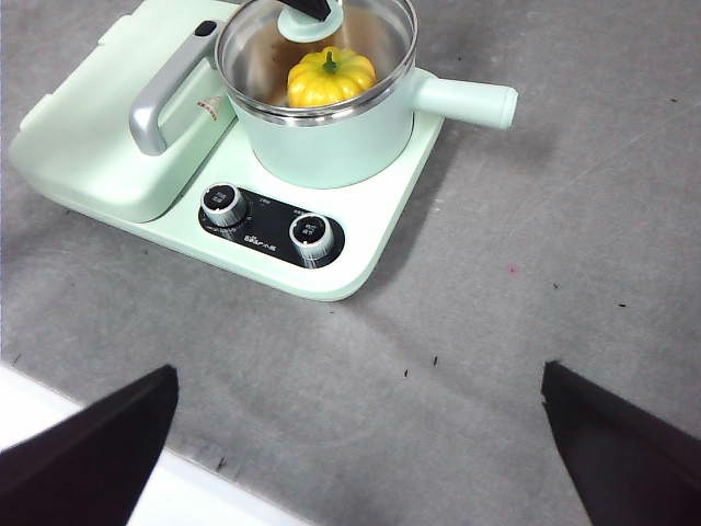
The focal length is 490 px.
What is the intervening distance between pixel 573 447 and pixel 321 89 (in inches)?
14.48

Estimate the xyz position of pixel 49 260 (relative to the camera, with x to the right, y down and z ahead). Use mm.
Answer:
(-306, -1, 491)

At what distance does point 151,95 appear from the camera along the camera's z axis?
1.328 feet

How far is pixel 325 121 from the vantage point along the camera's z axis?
0.36 m

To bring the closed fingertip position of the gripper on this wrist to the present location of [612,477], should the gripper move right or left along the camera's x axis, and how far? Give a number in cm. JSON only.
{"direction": "right", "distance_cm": 4.7}

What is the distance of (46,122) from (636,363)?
0.55 metres

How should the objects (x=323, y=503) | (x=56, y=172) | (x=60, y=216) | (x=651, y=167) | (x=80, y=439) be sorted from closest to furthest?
(x=80, y=439) → (x=323, y=503) → (x=56, y=172) → (x=651, y=167) → (x=60, y=216)

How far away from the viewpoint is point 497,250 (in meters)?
0.45

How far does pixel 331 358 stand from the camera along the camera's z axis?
41.4 centimetres

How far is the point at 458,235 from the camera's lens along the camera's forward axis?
1.500 feet

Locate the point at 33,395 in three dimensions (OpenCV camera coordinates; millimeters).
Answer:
(-280, 115, 426)

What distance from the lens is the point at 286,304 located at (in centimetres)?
44.2

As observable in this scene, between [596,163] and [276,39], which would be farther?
[596,163]

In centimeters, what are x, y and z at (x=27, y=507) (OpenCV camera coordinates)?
(-5.0, 3.8, 7.5)

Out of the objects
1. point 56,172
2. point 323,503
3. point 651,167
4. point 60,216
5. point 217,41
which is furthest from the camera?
point 60,216

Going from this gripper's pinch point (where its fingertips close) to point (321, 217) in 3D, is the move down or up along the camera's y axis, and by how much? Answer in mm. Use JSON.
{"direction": "up", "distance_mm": 65}

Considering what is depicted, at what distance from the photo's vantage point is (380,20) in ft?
1.35

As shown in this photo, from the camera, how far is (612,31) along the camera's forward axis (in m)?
0.56

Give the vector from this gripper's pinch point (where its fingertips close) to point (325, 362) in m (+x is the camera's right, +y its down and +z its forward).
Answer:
(-0.029, 0.055, 0.290)

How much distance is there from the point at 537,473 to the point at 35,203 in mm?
546

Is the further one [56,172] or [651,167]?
[651,167]

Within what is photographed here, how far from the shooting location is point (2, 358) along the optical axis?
44.5 centimetres

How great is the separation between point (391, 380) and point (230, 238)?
0.18 meters

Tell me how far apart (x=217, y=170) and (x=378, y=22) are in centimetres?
19.0

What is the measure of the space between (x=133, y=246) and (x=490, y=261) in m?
0.34

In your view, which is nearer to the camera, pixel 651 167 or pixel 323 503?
pixel 323 503

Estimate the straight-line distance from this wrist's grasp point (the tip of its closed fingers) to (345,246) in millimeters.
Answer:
282
